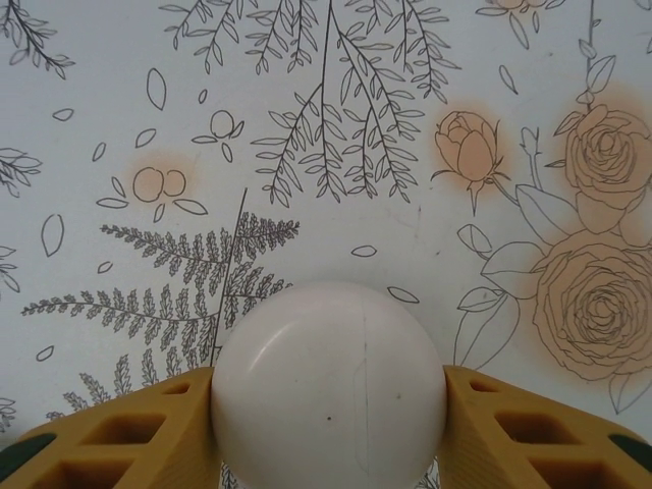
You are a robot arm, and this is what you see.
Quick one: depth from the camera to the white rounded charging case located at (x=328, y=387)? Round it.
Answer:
8 centimetres
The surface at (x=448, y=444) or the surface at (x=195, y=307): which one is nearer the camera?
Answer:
The surface at (x=448, y=444)
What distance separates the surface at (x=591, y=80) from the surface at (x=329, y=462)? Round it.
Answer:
12 centimetres
